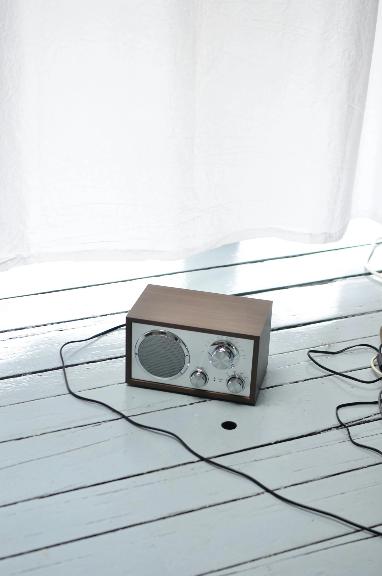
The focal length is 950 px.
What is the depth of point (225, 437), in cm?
148.1
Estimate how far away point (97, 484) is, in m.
1.390
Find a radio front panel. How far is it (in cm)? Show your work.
Location: (191, 359)
Edge pixels: (131, 347), (251, 370)
Size in pixels = sqrt((251 - 131)^2 + (370 - 347)^2) = 122 px
Physical size: about 19.5 cm
Depth = focal length * physical size / size in pixels = 950 * 19.5 / 122 = 151.8 cm
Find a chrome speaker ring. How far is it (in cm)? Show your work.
Location: (174, 340)
Edge pixels: (139, 337), (187, 367)
Size in pixels = sqrt((187 - 139)^2 + (367 - 337)^2) = 57 px
Physical size: about 9.0 cm
Depth = focal length * physical size / size in pixels = 950 * 9.0 / 57 = 150.0 cm
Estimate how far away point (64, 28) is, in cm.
171.7
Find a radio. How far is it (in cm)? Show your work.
Location: (198, 343)
Edge pixels: (126, 335), (267, 352)
Size in pixels = sqrt((267 - 126)^2 + (352 - 335)^2) = 142 px
Physical size: about 22.9 cm
Depth = focal length * physical size / size in pixels = 950 * 22.9 / 142 = 153.2 cm
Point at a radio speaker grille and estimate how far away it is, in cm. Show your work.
Location: (161, 356)
Edge pixels: (140, 343), (182, 368)
Size in pixels = sqrt((182 - 140)^2 + (368 - 343)^2) = 49 px
Physical size: about 7.8 cm
Depth = focal length * physical size / size in pixels = 950 * 7.8 / 49 = 151.2 cm
